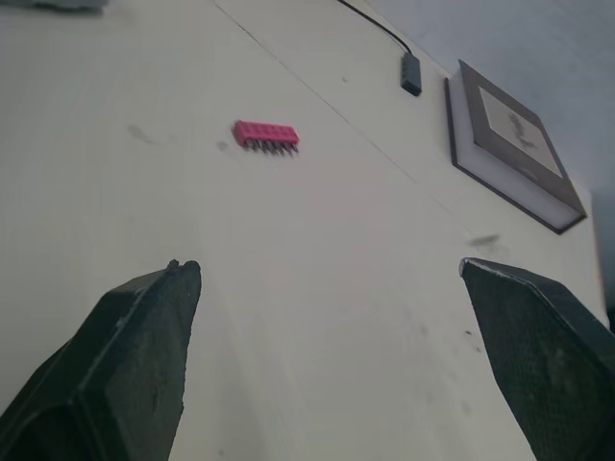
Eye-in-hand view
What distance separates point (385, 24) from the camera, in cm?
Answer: The camera is separated from point (385, 24) by 61.0 cm.
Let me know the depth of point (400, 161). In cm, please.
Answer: Relative to the camera, point (400, 161) sits at a depth of 36.2 cm.
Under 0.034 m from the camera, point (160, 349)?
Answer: No
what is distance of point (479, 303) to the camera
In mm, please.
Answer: Looking through the camera, point (479, 303) is about 94 mm away.
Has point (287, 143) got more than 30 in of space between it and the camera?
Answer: No
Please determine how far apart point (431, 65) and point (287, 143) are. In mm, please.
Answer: Point (431, 65) and point (287, 143) are 450 mm apart.
